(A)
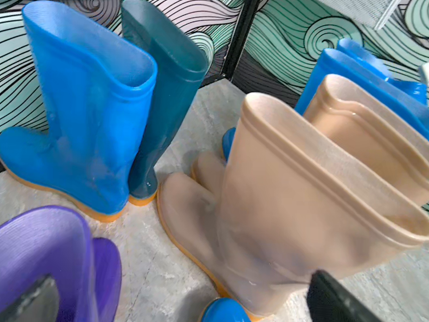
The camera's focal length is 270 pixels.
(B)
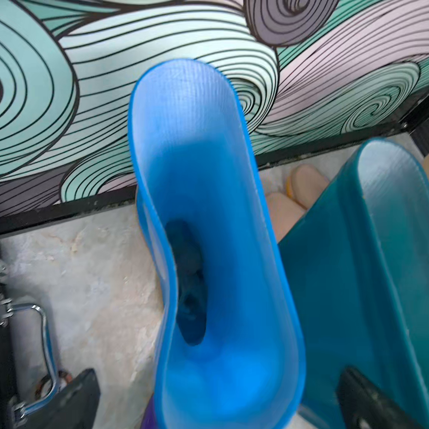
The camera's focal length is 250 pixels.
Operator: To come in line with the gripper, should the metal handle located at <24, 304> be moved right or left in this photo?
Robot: Right.
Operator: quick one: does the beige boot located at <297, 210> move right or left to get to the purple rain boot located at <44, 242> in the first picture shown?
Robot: Left.
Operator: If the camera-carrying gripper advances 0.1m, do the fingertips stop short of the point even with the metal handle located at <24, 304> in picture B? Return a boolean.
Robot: True
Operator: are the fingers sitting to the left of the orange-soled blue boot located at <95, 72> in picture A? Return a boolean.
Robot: False
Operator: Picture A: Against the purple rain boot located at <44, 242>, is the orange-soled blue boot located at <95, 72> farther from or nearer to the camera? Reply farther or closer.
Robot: Farther.
